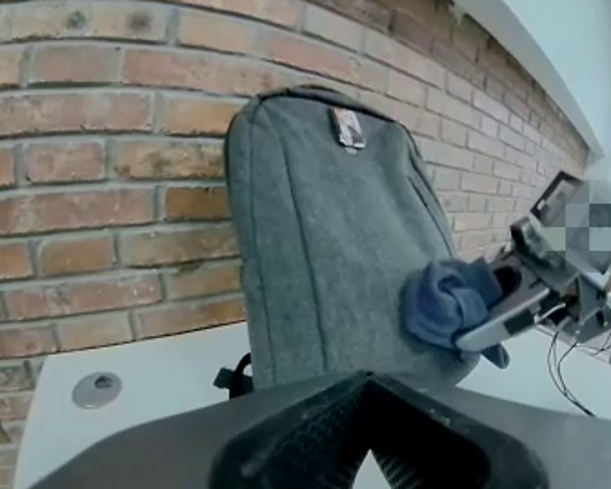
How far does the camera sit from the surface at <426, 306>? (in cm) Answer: around 22.9 centimetres
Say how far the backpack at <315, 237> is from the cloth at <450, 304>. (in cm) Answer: around 13.6 centimetres
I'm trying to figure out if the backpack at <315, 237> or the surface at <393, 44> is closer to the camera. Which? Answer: the backpack at <315, 237>
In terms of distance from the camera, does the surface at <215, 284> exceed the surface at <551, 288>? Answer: yes
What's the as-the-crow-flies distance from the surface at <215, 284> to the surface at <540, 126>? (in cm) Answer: around 125.2 centimetres
